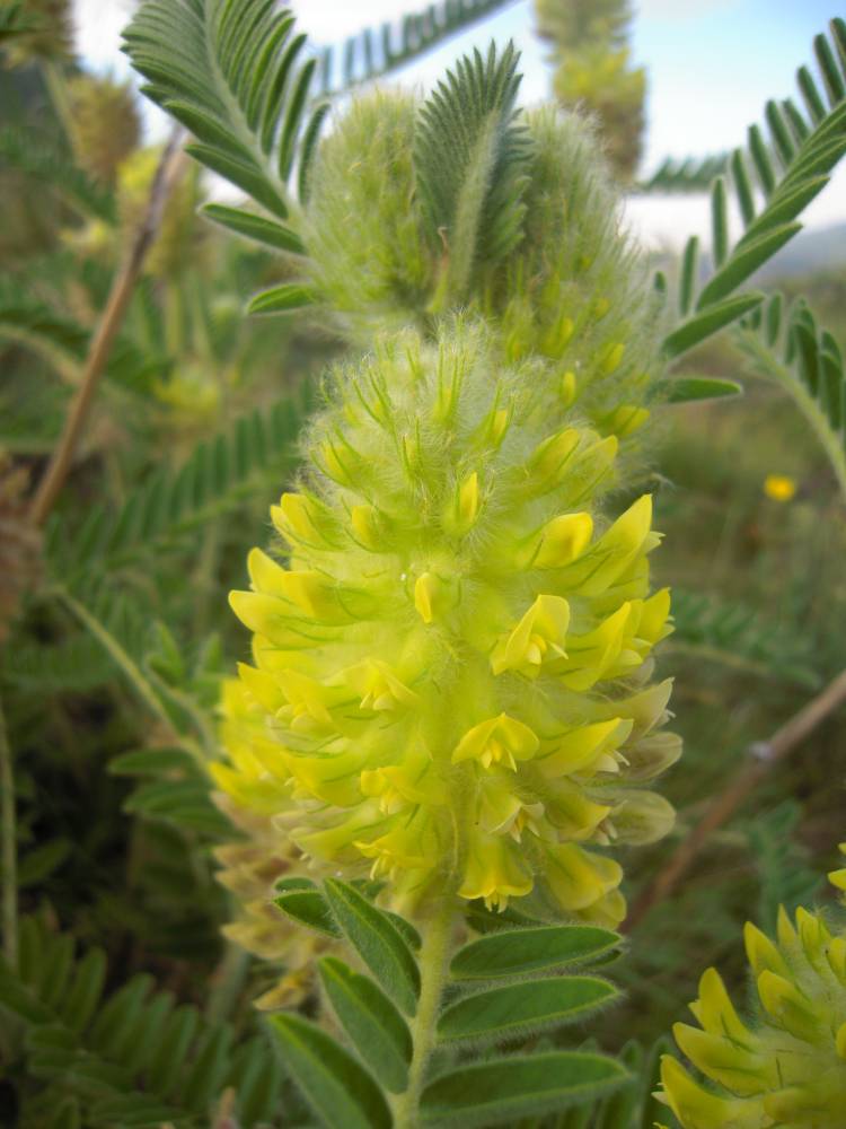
Not the length, the width: how wide is the dried brown stem at (107, 331) (millimetres)? Roughly is fine. Leave out the unit.
5
Width across the yellow flower at (534, 638), please. Answer in millimetres. Roughly is fine. Leave out the unit.
7
